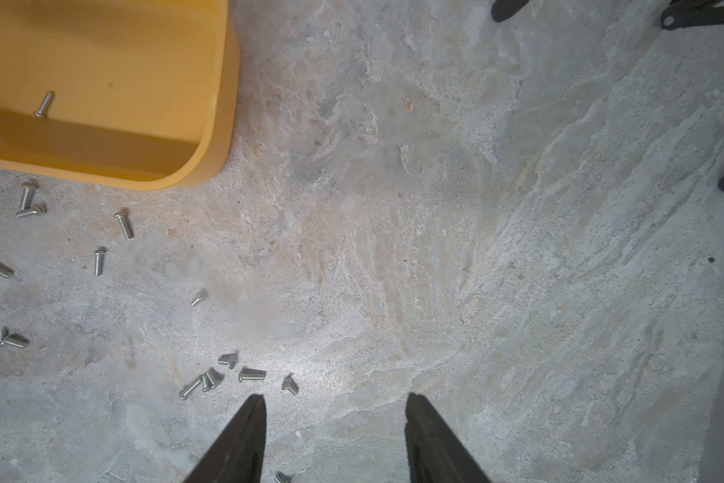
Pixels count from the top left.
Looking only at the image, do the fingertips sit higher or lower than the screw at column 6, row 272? In the image, the fingertips appear lower than the screw at column 6, row 272.
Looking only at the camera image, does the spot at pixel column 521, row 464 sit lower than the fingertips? Yes.
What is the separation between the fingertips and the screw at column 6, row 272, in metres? The screw at column 6, row 272 is 0.357 metres away.
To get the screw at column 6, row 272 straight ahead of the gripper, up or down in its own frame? Move down.
